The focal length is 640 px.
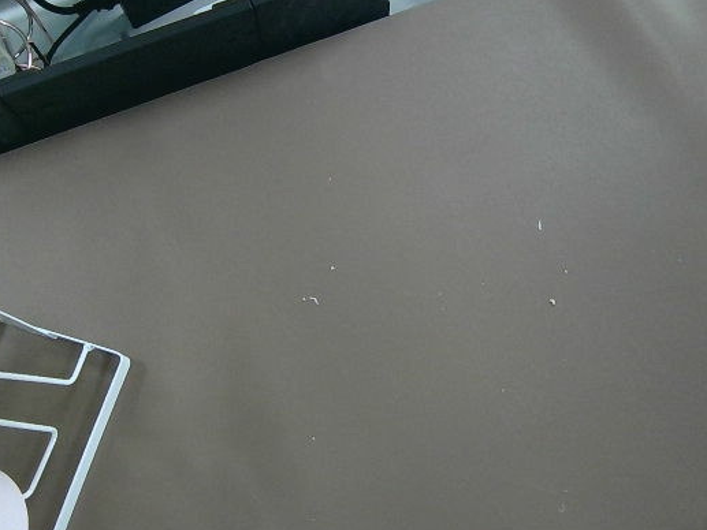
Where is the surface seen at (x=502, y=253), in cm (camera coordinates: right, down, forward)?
(10.2, -0.8, 44.1)

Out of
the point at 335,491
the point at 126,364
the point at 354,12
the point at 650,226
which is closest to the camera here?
the point at 335,491

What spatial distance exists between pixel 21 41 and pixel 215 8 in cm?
21.8

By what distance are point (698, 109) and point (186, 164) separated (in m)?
0.378

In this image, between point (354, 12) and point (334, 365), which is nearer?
point (334, 365)

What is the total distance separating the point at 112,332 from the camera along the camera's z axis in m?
0.425

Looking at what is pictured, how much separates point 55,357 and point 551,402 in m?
0.327

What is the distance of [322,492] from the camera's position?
39.0 centimetres

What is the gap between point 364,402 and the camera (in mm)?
408

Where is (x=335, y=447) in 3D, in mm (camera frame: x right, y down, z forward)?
(-11, 116, 399)

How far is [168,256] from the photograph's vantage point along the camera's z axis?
443 millimetres

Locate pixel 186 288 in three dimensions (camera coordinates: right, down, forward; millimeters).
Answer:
(-115, 16, 435)

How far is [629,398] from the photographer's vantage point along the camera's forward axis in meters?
0.407

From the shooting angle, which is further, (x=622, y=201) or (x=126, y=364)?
(x=622, y=201)

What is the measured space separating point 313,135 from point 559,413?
0.847ft

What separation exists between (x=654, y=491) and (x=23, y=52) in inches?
23.23

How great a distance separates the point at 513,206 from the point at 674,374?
0.498ft

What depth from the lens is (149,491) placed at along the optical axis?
39.1 cm

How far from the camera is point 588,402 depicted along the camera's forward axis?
40.7 centimetres

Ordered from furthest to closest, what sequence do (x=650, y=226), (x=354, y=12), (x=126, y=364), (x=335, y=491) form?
(x=354, y=12) > (x=650, y=226) > (x=126, y=364) > (x=335, y=491)

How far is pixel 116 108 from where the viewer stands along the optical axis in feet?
1.574

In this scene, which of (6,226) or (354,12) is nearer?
(6,226)

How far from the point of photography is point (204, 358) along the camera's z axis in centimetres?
41.9
